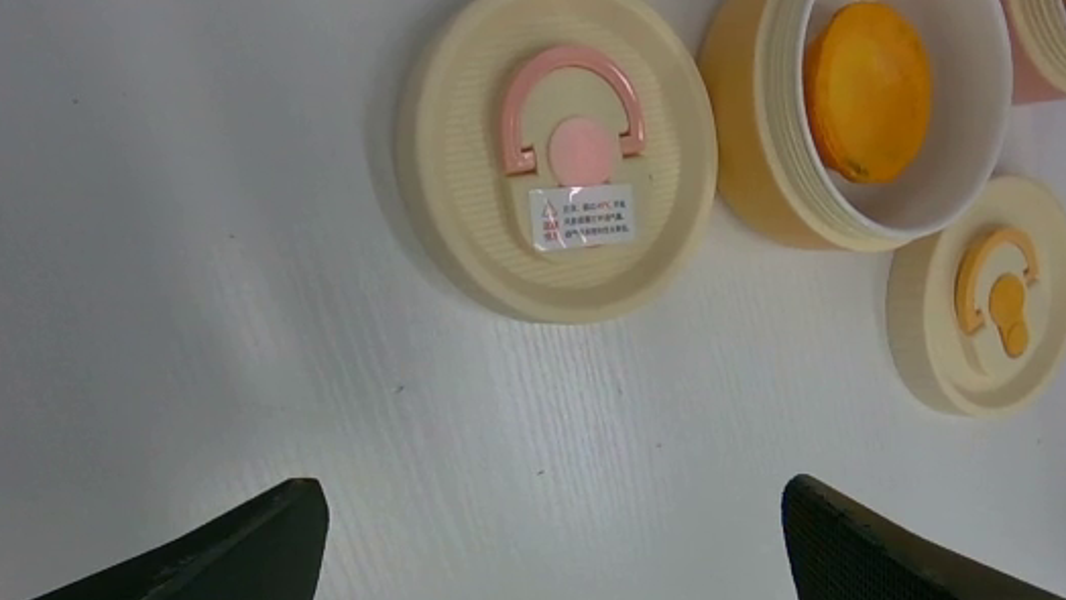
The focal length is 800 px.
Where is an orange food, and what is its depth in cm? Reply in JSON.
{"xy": [867, 80], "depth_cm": 29.1}
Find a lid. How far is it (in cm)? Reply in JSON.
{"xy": [556, 151], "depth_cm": 26.3}
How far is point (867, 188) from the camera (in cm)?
30.7
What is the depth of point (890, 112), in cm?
29.9
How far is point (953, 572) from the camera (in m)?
0.096
